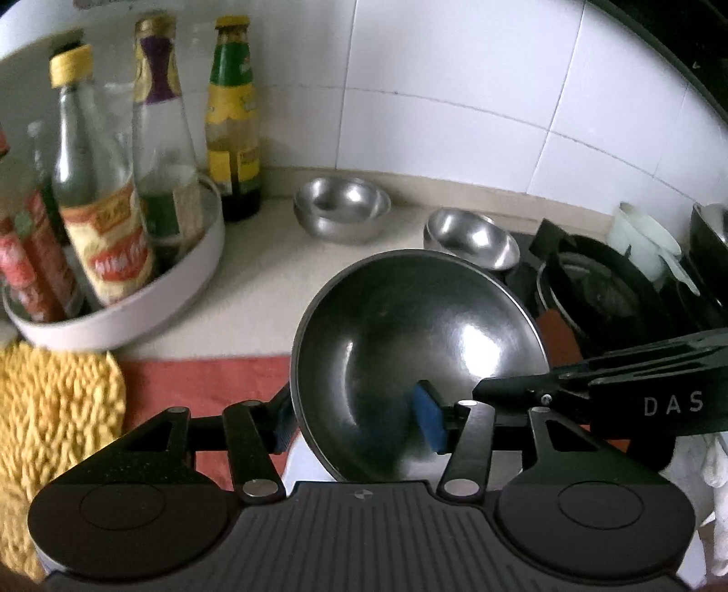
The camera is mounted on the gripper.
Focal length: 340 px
How much larger is the depth of point (x=200, y=74) than that of point (x=142, y=531)? No need to be exact. Spell it out.
twenty-eight centimetres
How much larger is the depth of point (x=571, y=158) than that of point (x=101, y=216)? No need to be exact. Spell it out.
twenty-eight centimetres
How much larger is the depth of point (x=198, y=403) than that of point (x=406, y=284)? No need to be exact. Spell it out.
nine centimetres
Quick check: how far is point (x=406, y=284) from point (x=198, y=403)? No need to be exact. Spell it out.
nineteen centimetres
